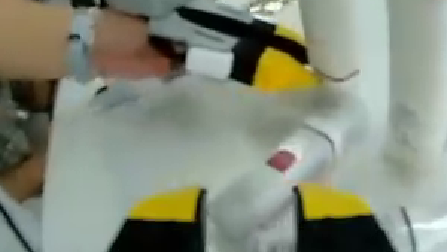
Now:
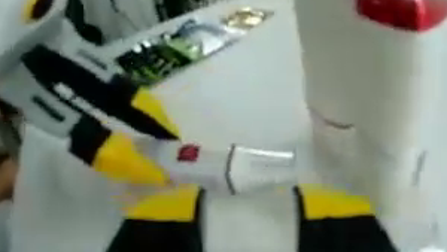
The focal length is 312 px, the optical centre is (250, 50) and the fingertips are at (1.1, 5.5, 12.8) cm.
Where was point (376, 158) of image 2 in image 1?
[411, 125]
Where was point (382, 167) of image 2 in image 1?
[417, 133]
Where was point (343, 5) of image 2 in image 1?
out of view
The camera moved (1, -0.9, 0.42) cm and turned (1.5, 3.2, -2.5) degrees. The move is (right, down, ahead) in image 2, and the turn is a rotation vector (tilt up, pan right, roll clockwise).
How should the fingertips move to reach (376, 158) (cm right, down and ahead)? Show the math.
In image 1: (411, 125)
Lens distortion: too large to triangulate
Estimated depth ≈ 15.1 cm
Right of the camera ≈ 6.7 cm
Down from the camera ≈ 5.8 cm
From the fingertips = (right, down, depth) − fingertips = (6.7, 5.8, 15.1) − (1.1, 5.5, 12.8) = (5.6, 0.3, 2.3) cm
Between the fingers? no
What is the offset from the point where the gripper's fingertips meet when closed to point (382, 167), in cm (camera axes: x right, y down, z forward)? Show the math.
In image 1: (417, 133)
Lens distortion: significant, but it mostly cancels in the depth
Without the rotation = (417, 133) rotated by (-1.5, -3.2, 2.5) degrees = (393, 146)
Parallax in y = 146 − 167 = -21 px
Pixels from centre = 146 − 50 = 96 px
Depth = (focal length × move down − pixels from centre × move ahead) / parallax = (312 × (-0.9) − 96 × 0.42) / (-21) = (-280.8 − 40.32) / (-21) = -321.12 / (-21) = 15.3 cm
Right of the camera ≈ 7.3 cm
Down from the camera ≈ 6.5 cm
From the fingertips = (right, down, depth) − fingertips = (7.3, 6.5, 15.3) − (1.1, 5.5, 12.8) = (6.2, 1.0, 2.5) cm
Between the fingers? no
